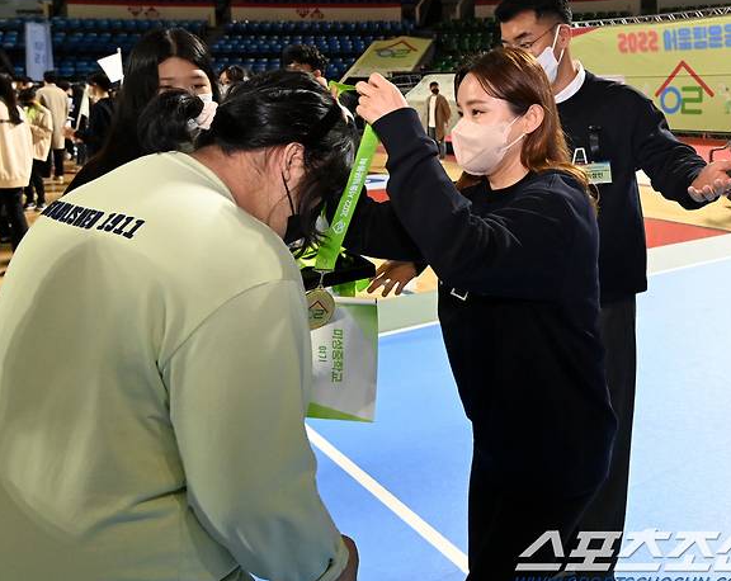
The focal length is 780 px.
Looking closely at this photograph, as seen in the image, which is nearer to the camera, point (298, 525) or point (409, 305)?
point (298, 525)

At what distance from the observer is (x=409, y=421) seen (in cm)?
367

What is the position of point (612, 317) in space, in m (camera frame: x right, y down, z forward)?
(0.70, 0.08, 2.22)

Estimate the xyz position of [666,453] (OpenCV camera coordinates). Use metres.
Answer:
(1.27, 0.69, 3.29)

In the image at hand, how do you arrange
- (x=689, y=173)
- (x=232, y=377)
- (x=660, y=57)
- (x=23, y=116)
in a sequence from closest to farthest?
(x=232, y=377)
(x=689, y=173)
(x=23, y=116)
(x=660, y=57)

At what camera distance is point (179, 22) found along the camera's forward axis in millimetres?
24304

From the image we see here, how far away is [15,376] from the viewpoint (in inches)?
37.1

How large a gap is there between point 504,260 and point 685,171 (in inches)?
39.4

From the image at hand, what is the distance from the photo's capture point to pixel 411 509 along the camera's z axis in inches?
115

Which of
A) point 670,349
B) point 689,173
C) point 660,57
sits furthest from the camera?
point 660,57

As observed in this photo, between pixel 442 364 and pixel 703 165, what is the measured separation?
94.0 inches

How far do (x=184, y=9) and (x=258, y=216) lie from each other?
25880 millimetres

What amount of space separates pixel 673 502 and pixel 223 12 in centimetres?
2534

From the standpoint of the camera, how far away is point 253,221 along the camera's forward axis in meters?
0.96

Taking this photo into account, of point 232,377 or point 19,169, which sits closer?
point 232,377

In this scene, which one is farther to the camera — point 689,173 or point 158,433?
point 689,173

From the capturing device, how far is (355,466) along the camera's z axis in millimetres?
3274

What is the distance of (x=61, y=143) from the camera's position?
10925 millimetres

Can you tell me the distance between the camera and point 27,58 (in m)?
18.5

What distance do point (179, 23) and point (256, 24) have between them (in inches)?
97.2

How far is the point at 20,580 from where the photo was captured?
3.21 feet

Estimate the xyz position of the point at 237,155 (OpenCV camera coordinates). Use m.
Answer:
(-0.18, -0.19, 1.07)

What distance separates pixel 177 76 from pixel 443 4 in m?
26.2
